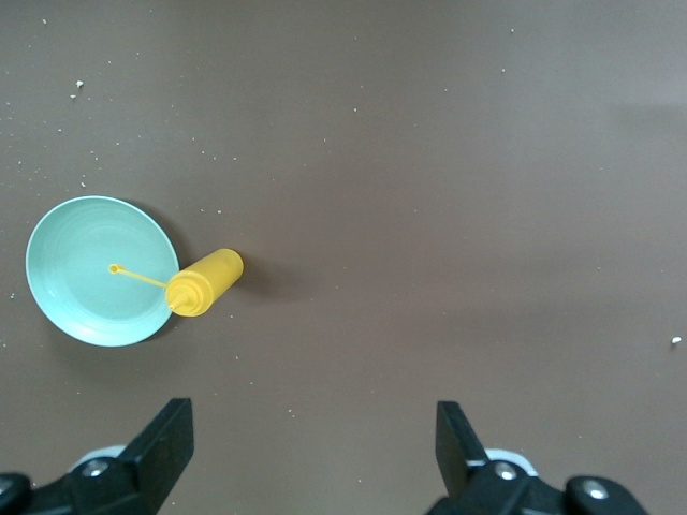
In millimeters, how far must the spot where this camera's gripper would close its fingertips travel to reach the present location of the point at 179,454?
52

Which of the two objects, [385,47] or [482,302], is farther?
[482,302]

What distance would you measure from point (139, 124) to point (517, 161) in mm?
481

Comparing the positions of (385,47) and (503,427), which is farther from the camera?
(503,427)

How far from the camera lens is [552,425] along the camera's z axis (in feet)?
1.948

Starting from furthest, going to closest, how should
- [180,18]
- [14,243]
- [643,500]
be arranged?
[643,500] → [14,243] → [180,18]

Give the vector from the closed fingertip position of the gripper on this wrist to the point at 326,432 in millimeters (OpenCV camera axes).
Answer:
(-17, 191, 434)

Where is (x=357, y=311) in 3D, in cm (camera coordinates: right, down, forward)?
(1.6, 7.1, 56.3)

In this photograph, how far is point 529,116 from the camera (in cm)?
51.5

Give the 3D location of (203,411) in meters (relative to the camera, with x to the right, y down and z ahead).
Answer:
(-0.205, 0.219, 0.593)

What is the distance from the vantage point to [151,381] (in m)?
0.586

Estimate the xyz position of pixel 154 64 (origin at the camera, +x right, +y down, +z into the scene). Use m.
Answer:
(-0.236, -0.239, 0.506)

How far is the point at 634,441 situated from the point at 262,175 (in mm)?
648

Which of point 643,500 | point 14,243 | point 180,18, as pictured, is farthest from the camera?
point 643,500

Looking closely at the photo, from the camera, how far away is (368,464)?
60.7cm

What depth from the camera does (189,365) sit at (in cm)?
58.0

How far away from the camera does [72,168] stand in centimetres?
53.0

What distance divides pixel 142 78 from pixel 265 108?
156mm

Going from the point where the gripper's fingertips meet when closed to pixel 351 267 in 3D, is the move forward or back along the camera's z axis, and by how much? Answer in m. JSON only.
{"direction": "forward", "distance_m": 0.388}

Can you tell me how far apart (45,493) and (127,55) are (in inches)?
21.29

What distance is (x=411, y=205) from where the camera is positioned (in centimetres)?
53.6

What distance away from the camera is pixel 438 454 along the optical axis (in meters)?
0.145

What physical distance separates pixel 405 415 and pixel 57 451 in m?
0.514

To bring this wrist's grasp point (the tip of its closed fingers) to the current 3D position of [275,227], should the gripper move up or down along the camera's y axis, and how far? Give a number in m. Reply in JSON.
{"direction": "up", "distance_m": 0.101}

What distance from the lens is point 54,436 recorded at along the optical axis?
60.3 cm

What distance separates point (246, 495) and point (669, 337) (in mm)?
647
